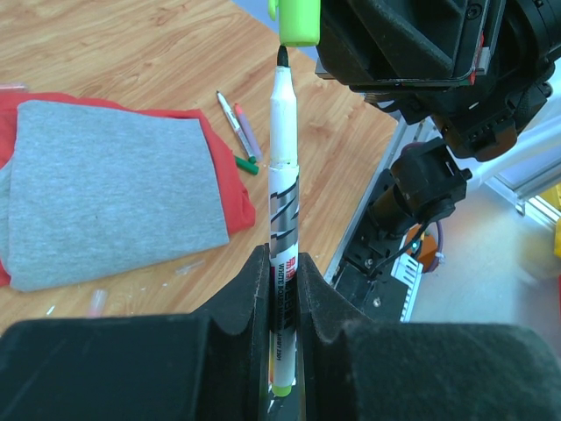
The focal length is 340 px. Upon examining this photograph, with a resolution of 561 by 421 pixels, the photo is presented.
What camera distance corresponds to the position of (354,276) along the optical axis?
1.475 ft

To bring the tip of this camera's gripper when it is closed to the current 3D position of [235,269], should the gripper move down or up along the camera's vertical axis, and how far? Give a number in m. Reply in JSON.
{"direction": "down", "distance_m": 0.045}

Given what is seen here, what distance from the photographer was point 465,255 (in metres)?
0.55

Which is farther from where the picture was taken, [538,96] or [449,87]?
[538,96]

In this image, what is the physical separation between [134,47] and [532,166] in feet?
2.41

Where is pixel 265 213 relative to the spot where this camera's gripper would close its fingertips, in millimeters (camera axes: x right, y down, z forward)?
(-26, -19, 295)

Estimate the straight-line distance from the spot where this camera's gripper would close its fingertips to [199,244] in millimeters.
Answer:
231

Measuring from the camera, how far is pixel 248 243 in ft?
1.36

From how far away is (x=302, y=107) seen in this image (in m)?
0.57

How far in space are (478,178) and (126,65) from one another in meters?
0.48

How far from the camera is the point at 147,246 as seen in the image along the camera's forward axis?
33.6cm

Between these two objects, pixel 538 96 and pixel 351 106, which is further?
pixel 351 106

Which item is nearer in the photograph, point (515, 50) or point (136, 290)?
point (515, 50)

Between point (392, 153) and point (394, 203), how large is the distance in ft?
0.62

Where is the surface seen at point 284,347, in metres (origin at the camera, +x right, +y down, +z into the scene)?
(-0.001, 0.048, 0.123)

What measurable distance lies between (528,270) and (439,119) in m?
0.48

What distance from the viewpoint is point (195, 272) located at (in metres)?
0.37

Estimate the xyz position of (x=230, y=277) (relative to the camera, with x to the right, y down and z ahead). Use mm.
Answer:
(-63, 72, 385)

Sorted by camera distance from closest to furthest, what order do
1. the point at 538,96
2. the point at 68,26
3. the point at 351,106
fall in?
the point at 538,96 < the point at 68,26 < the point at 351,106

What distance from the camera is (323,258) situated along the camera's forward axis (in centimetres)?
44.4

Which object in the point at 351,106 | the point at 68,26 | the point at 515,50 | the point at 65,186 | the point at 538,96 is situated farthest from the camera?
the point at 351,106

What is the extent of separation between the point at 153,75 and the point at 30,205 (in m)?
0.26

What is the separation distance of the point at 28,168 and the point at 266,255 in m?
0.30

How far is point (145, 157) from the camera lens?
37.3cm

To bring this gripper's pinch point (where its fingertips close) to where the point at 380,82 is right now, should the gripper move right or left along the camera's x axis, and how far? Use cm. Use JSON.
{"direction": "right", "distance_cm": 4.2}

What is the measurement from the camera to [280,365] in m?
0.12

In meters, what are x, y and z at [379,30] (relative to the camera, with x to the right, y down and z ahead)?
(0.030, -0.059, 0.109)
